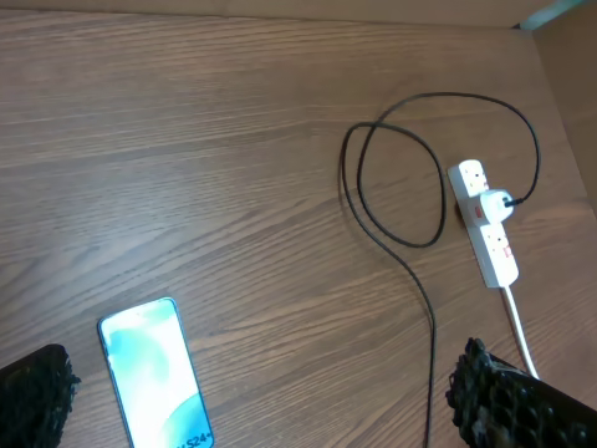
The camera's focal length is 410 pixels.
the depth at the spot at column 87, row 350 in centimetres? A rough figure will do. ~37 centimeters.
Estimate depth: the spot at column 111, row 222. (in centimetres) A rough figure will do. ~40 centimeters.
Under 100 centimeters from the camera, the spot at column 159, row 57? Yes.
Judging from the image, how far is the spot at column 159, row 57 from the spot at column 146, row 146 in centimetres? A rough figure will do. ~11 centimeters.
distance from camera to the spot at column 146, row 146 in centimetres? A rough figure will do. ~43 centimeters.
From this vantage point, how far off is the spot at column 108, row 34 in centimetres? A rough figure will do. ~44 centimeters.
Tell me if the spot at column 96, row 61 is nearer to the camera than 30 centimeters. No.
